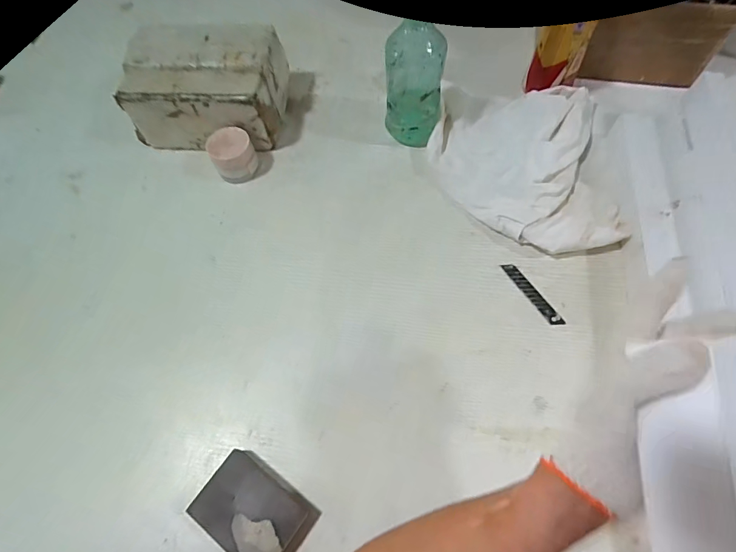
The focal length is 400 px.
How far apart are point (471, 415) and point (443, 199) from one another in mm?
292

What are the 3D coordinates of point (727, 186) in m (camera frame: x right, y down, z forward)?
(0.422, -0.105, 0.465)

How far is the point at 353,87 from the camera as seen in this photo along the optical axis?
0.678 meters

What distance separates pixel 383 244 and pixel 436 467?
0.934 feet

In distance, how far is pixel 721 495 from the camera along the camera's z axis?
0.206 m

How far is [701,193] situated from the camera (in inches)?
18.89

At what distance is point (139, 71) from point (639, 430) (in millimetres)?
711

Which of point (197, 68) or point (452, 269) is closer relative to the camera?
point (452, 269)

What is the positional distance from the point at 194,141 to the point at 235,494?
50.2cm

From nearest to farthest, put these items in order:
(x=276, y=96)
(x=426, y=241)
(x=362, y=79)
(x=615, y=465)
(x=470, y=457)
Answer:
(x=615, y=465) → (x=470, y=457) → (x=426, y=241) → (x=276, y=96) → (x=362, y=79)

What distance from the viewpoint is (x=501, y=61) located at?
2.303 feet

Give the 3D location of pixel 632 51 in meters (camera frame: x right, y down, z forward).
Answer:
(0.415, -0.353, 0.623)

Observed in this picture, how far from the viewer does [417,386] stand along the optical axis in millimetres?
457

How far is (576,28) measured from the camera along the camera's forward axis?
544 millimetres

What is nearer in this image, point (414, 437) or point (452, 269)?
point (414, 437)

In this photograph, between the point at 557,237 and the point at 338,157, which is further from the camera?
the point at 338,157

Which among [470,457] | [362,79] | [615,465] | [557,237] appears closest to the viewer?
[615,465]

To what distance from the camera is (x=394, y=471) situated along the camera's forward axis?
0.416m

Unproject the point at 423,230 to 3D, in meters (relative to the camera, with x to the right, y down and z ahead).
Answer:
(0.078, -0.063, 0.554)

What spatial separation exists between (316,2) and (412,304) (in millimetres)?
776

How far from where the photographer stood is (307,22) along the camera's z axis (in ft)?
2.711

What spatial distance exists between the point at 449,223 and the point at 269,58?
0.357m

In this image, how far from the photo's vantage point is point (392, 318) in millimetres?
501
